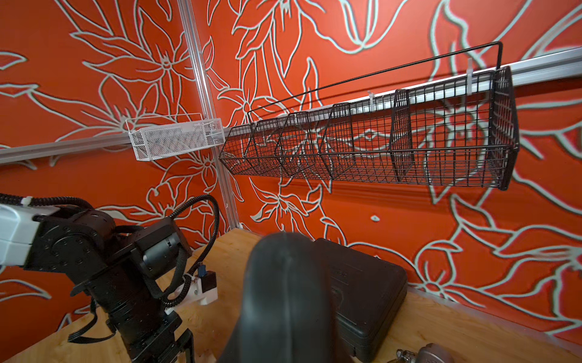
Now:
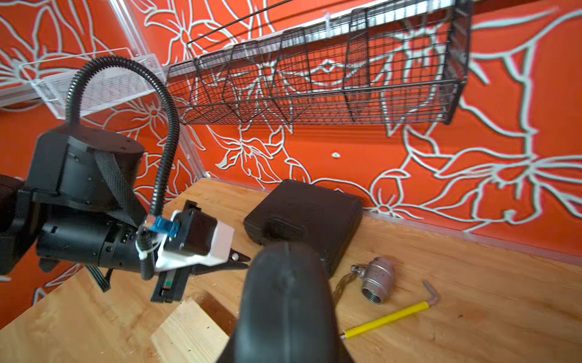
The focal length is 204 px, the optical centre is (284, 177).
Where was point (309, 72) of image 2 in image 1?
[352, 138]
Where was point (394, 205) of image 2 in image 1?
[446, 284]
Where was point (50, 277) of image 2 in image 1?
[80, 304]
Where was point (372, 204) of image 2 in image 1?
[417, 279]
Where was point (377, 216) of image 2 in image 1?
[425, 295]
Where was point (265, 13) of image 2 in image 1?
[315, 92]
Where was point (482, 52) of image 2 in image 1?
[530, 129]
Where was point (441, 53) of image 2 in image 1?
[484, 128]
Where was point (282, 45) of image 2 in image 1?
[329, 116]
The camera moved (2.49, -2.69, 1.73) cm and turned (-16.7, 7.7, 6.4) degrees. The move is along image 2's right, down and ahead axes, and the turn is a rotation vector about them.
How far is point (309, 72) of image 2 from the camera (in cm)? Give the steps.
Same point in image 1: (352, 138)
Lens distortion: small, but non-square pixels can throw off triangulation
Depth by eye ≈ 42.0 cm
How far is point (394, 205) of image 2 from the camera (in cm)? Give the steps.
Same point in image 1: (446, 284)
Lens distortion: small, but non-square pixels can throw off triangulation
Depth by eye ≈ 49.8 cm
